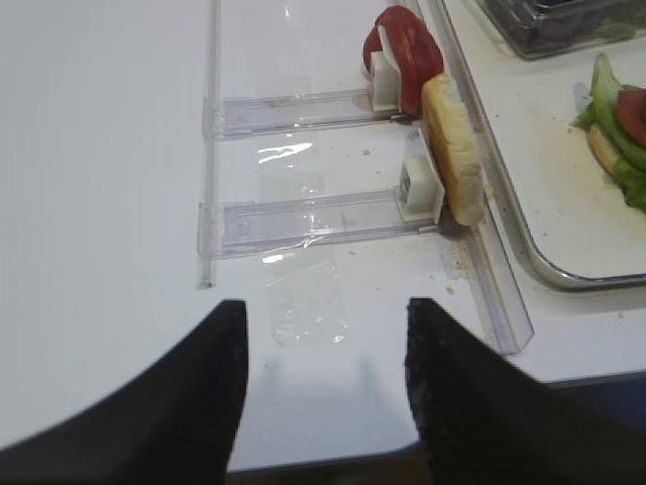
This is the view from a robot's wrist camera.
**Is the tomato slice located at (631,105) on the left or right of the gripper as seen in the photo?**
right

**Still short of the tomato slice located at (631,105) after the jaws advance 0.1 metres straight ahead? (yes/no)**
yes

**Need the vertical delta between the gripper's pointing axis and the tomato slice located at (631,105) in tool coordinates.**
up 0.02 metres

